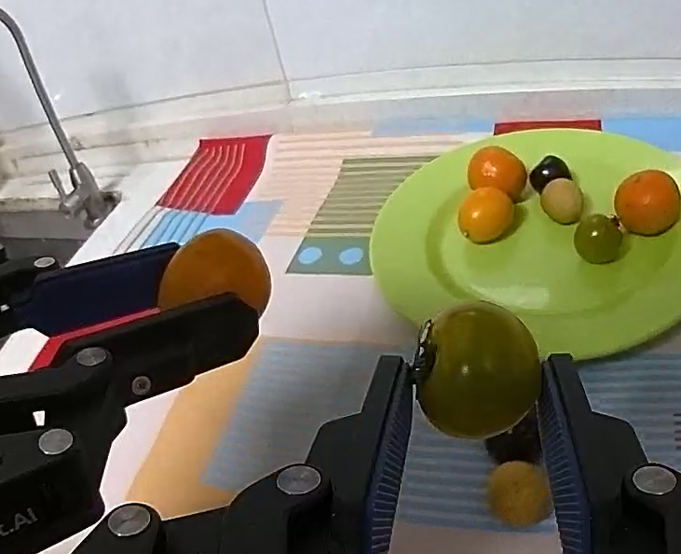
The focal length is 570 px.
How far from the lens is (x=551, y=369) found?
0.350 feet

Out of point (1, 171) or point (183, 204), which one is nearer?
point (183, 204)

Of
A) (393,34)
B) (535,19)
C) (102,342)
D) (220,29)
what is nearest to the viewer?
(102,342)

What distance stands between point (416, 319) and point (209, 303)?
0.581ft

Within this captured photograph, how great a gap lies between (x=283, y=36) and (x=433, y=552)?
0.419m

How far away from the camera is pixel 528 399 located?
0.352 feet

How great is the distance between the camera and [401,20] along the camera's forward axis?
16.78 inches

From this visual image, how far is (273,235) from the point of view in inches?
16.99

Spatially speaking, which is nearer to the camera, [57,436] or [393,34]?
[57,436]

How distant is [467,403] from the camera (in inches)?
4.22

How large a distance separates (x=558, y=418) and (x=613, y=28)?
38.7cm

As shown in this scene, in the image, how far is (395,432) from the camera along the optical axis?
9.9 centimetres

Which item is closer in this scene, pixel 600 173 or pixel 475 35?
pixel 600 173

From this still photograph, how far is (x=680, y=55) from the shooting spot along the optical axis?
360mm

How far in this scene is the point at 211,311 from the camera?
0.464ft

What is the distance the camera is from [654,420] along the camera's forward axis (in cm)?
23.2

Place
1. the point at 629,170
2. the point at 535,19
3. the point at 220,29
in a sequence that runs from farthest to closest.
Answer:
1. the point at 220,29
2. the point at 535,19
3. the point at 629,170

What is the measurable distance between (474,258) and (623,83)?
197mm

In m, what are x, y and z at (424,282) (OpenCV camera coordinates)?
(0.048, 0.003, 0.330)

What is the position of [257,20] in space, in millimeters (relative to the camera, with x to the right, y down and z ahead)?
(-82, -220, 468)

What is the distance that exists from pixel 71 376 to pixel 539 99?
405mm

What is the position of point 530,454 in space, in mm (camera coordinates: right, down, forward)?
(78, 78, 230)

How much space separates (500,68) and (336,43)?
0.141 m
